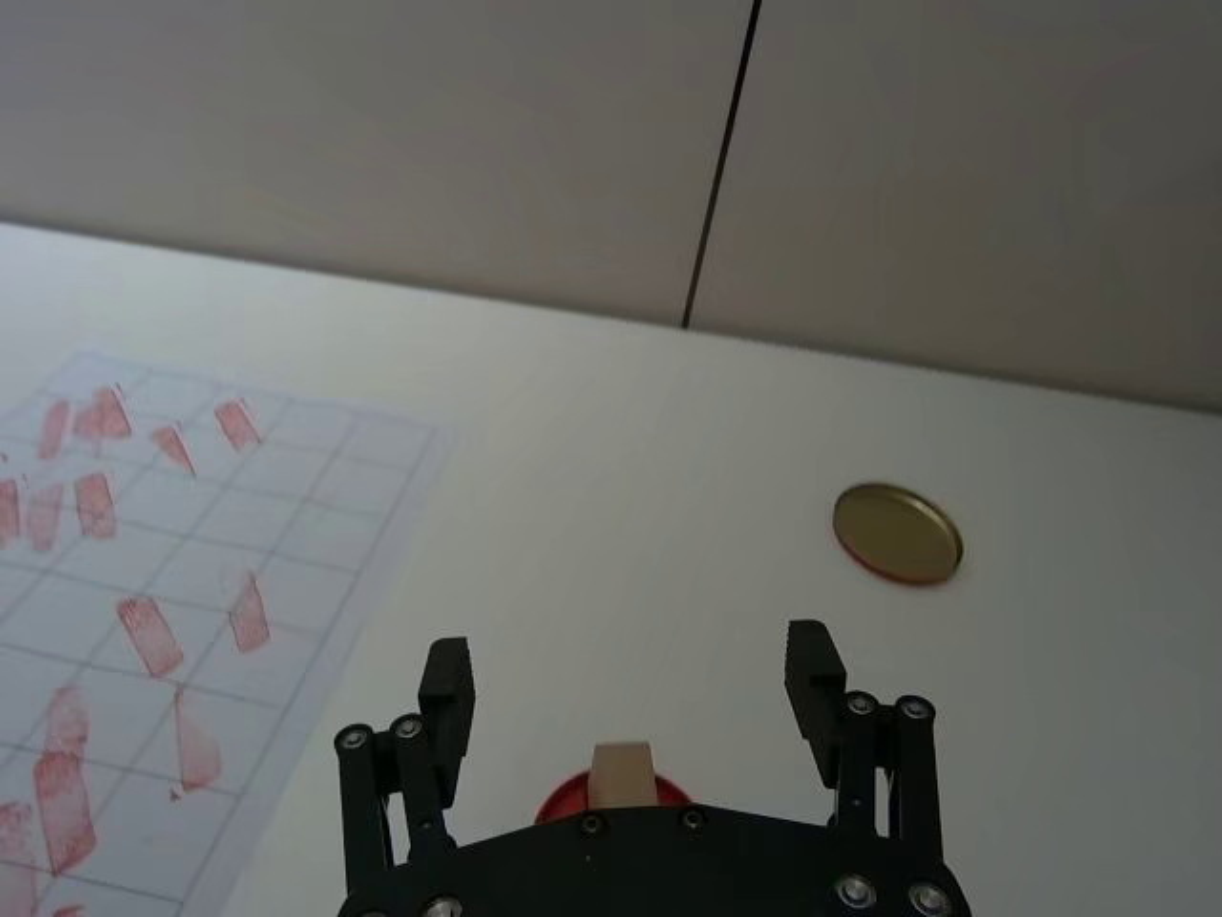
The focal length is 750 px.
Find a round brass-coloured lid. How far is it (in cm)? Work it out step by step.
Position in the image: (896, 530)
Edges: (835, 503), (960, 565)
Span in pixels = sqrt((960 - 835)**2 + (565 - 503)**2) = 140 px
Real span ~ 6.5 cm
Depth = focal length * real span / span in pixels = 750 * 6.5 / 140 = 34.8 cm
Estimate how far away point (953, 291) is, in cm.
45.2
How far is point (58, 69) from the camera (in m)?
0.407
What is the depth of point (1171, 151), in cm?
38.9
